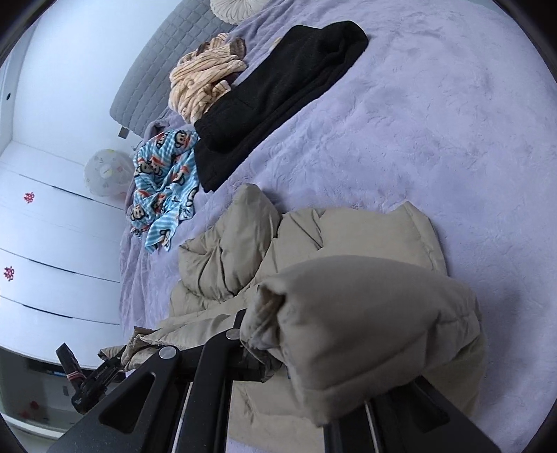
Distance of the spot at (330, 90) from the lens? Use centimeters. 31.0
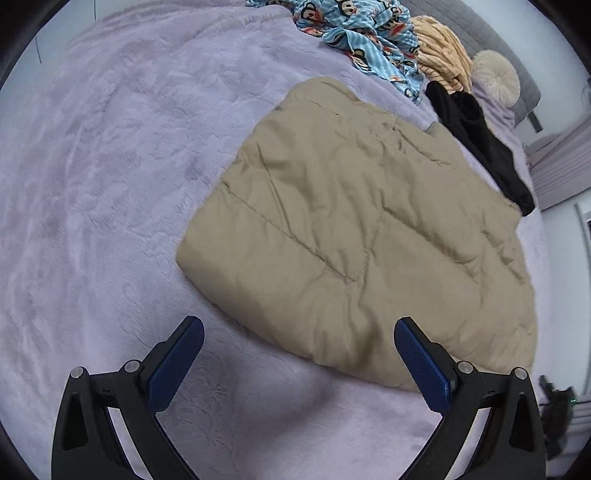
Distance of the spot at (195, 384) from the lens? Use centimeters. 12.5
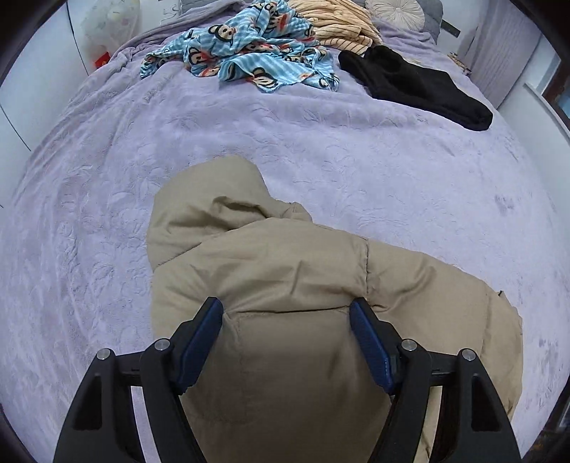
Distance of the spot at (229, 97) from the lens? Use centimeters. 28.5
